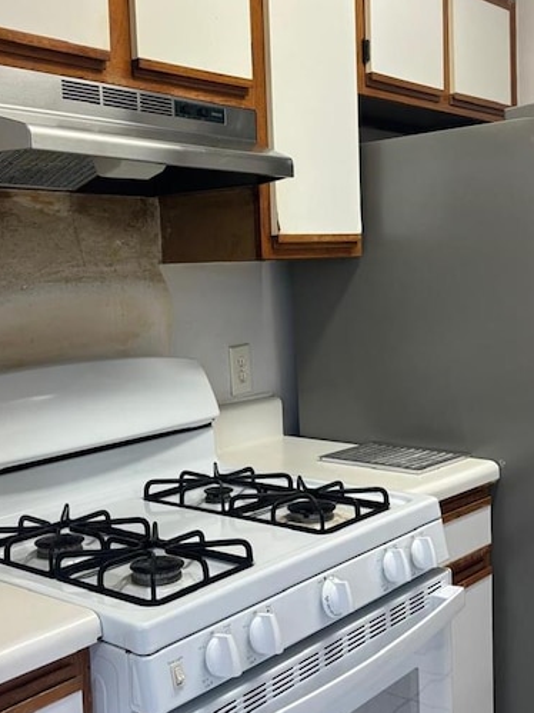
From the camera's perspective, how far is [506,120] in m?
2.04

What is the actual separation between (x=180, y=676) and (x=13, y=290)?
953 mm

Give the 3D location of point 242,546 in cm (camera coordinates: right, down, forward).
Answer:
(-4, 31, 151)

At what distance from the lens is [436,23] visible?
251cm

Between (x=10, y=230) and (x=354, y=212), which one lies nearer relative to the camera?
(x=10, y=230)

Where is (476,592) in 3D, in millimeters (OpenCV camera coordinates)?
(461, 519, 2037)

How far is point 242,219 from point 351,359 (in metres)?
0.55

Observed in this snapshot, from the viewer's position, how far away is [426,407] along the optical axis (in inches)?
87.5

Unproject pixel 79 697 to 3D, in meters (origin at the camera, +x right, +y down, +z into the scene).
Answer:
(-0.25, 0.46, 1.22)

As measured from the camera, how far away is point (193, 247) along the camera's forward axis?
2.11 metres

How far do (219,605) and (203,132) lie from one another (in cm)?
92

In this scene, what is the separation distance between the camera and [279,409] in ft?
8.12

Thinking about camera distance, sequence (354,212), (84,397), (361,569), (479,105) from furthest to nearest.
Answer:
(479,105)
(354,212)
(84,397)
(361,569)

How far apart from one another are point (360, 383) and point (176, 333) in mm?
492

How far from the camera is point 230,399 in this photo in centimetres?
238

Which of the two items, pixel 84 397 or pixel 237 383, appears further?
pixel 237 383

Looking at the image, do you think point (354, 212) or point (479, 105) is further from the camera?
point (479, 105)

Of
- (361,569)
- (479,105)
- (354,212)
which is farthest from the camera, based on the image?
(479,105)

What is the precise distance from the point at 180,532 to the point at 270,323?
99 cm

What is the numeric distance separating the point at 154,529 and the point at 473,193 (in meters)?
1.08

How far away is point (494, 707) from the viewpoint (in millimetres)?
2143

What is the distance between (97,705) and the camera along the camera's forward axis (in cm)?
124

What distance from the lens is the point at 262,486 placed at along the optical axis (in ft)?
6.11
